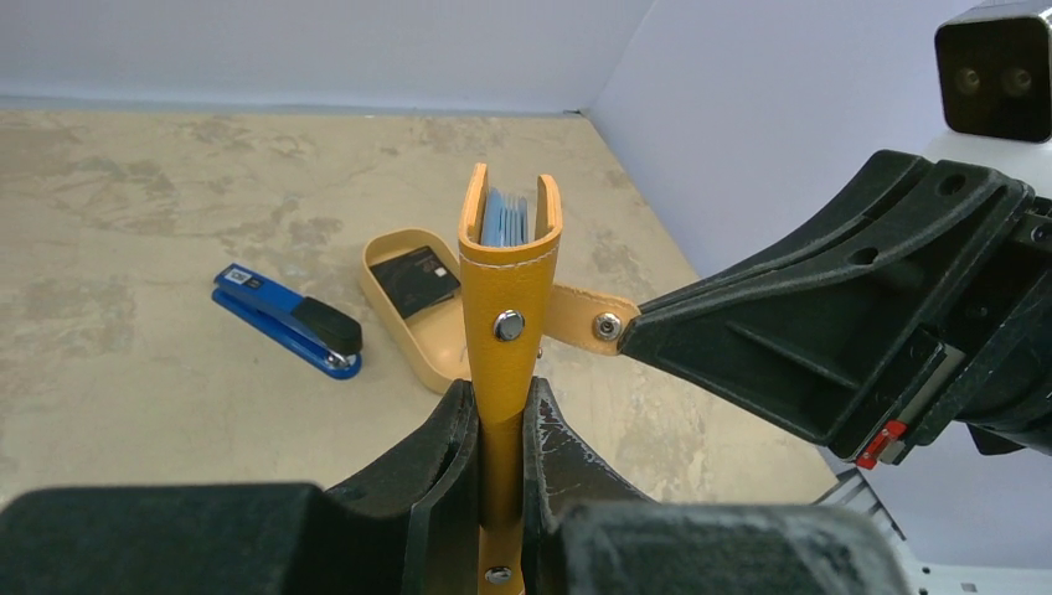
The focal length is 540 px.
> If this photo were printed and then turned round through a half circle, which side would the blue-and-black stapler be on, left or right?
Right.
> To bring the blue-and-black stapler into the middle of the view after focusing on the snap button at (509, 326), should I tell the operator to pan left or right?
Left.
